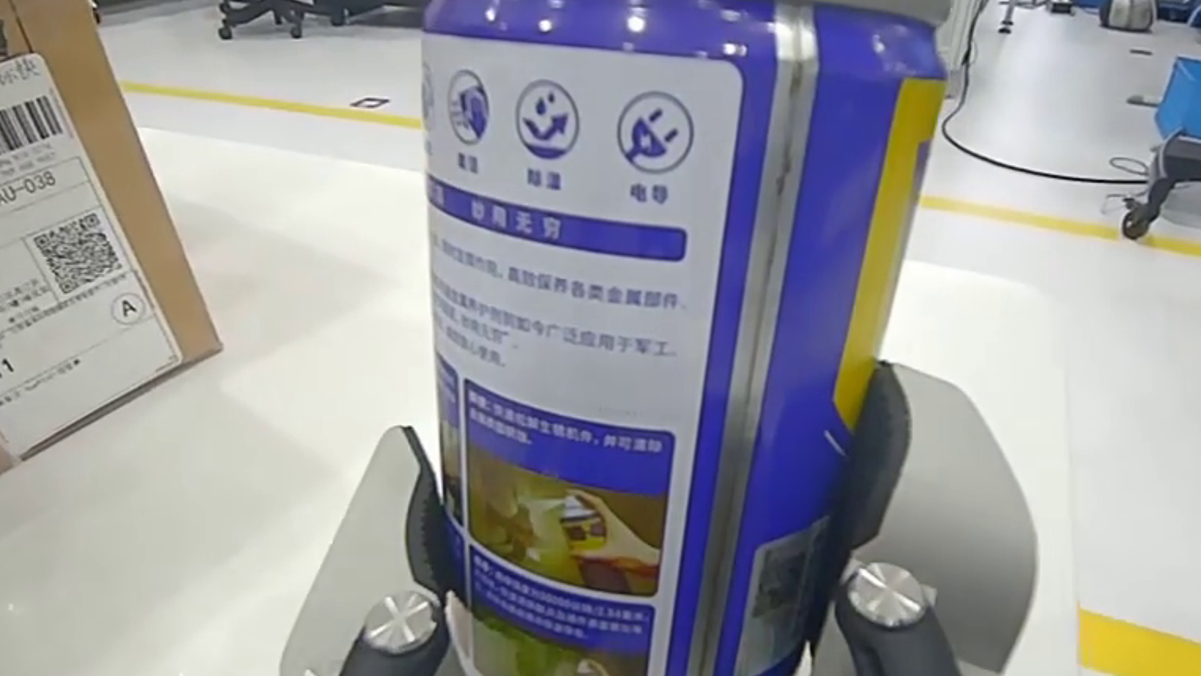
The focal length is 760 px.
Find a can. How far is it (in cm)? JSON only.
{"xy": [681, 95], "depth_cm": 6.9}
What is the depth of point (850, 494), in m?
0.10
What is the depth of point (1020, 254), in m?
2.08
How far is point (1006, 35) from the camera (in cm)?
453.4
